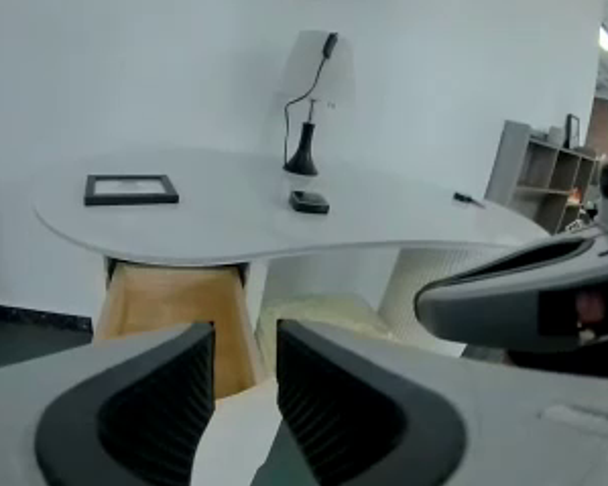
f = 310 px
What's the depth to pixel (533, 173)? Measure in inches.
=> 58 inches
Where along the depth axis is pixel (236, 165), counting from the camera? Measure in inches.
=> 30 inches
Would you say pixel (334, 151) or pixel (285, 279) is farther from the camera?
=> Pixel (285, 279)
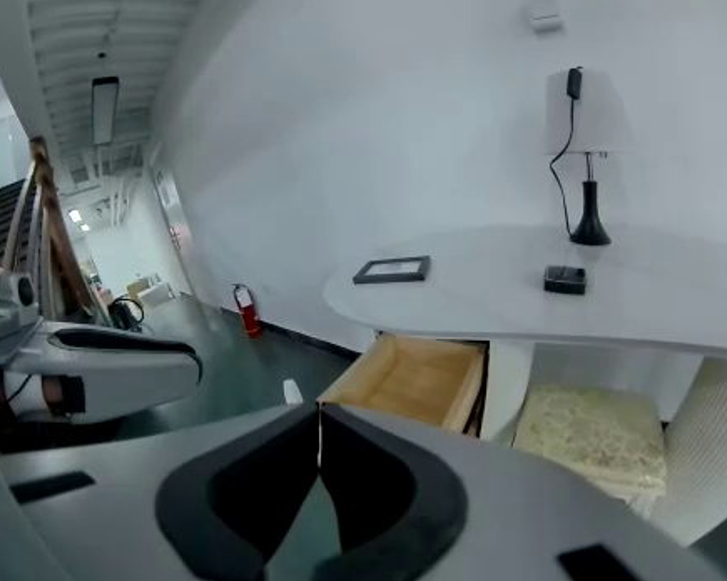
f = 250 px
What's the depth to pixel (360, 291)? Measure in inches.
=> 20 inches
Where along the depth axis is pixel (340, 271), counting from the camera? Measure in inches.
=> 26 inches
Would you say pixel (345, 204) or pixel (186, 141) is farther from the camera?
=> Pixel (186, 141)
